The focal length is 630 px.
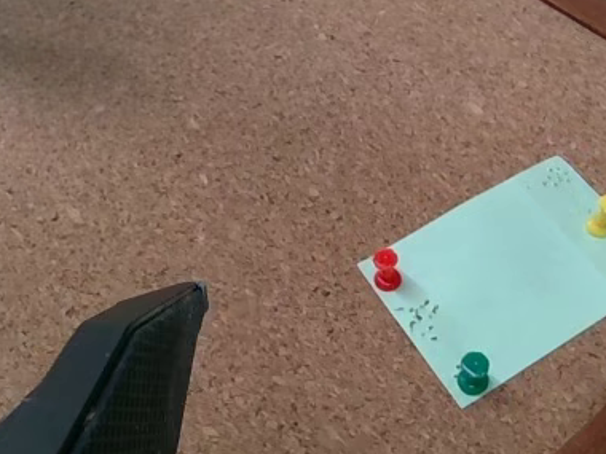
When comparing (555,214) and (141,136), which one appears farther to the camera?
(141,136)

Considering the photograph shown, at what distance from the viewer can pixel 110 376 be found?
0.072 meters

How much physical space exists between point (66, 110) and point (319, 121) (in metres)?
0.090

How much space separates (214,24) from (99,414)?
20.8 cm

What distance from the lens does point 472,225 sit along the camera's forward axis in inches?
7.14

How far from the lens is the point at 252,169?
8.02 inches

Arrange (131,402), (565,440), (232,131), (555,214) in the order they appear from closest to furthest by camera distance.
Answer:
(131,402), (565,440), (555,214), (232,131)

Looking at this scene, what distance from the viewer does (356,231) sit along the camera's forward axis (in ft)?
0.609

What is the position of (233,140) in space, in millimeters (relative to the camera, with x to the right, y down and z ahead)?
(-22, -28, 212)

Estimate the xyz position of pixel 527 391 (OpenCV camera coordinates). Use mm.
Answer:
(56, 41, 152)

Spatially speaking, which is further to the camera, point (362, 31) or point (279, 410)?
point (362, 31)

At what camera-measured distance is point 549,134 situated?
0.656 feet

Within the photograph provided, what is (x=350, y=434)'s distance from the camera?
0.495 ft

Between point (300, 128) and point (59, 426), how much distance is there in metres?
0.159

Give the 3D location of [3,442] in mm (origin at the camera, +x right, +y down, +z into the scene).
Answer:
(-29, 21, 63)

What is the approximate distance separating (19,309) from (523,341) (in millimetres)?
138

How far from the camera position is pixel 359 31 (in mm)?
239

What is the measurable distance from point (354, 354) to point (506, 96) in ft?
0.353

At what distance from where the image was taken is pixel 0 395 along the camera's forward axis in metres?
0.167

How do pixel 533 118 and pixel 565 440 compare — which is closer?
pixel 565 440

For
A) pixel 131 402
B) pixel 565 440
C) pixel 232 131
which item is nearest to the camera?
pixel 131 402

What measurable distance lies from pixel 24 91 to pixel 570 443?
0.213 meters

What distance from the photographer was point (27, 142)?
22.2cm
